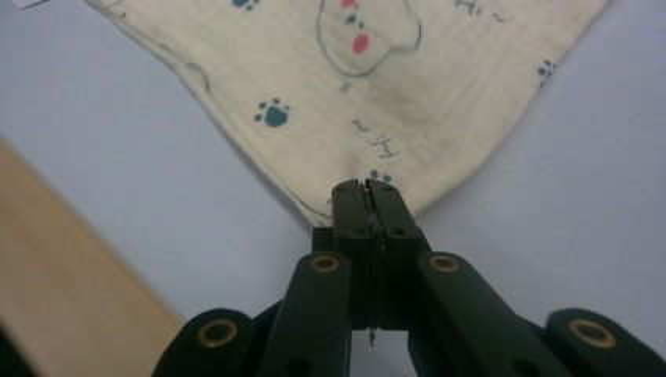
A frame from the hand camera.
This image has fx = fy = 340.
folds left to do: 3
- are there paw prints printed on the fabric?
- yes, there are paw prints
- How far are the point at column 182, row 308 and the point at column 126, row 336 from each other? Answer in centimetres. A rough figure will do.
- distance from the point at column 182, row 308 to the point at column 126, row 336 is roughly 2 cm
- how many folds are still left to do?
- there are 3 folds left to do.
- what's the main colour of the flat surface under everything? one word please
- white
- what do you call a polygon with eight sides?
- a polygon with eight sides is called an octagon.
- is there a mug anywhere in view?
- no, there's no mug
